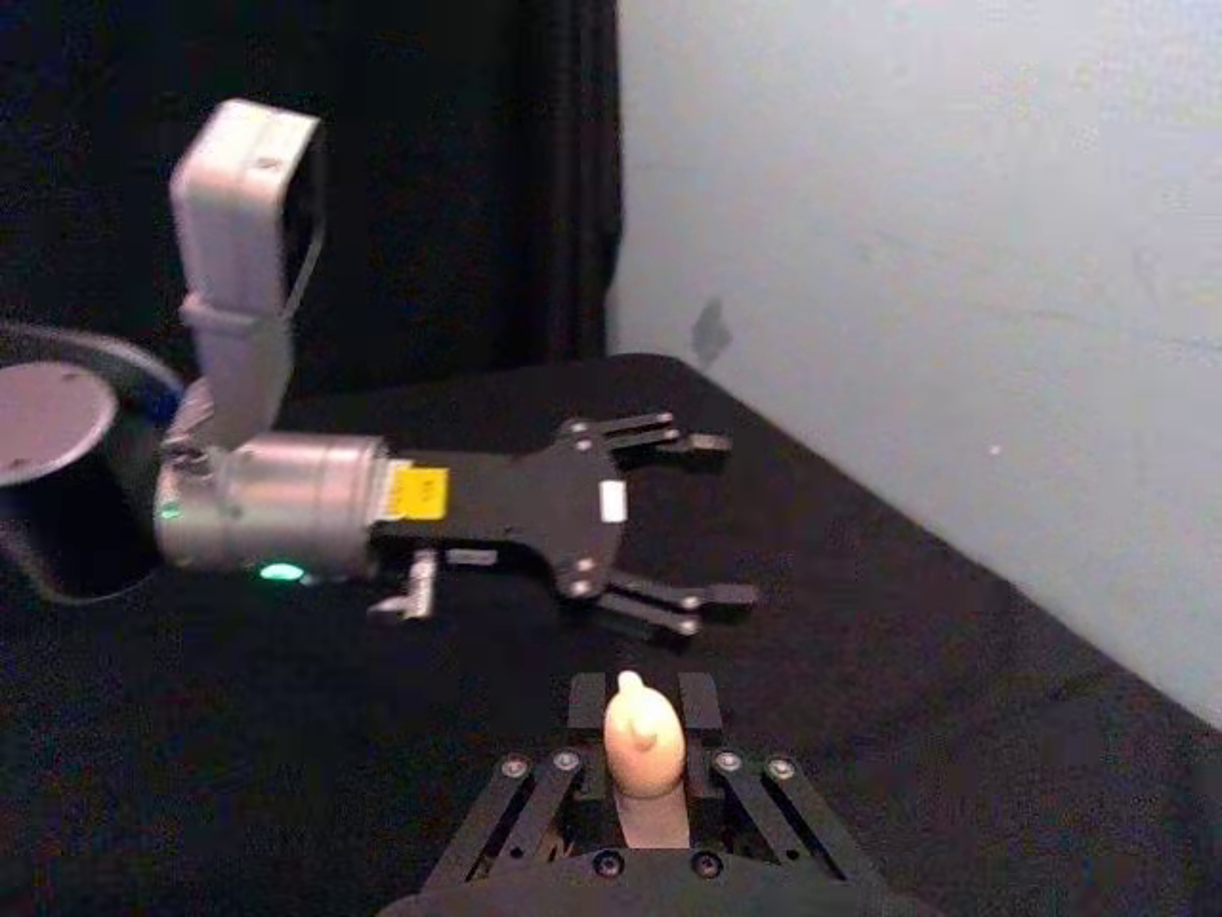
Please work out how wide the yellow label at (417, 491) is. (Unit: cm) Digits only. 2.4
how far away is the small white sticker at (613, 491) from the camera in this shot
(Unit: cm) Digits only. 30.5
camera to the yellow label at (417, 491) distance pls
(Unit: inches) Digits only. 11.6
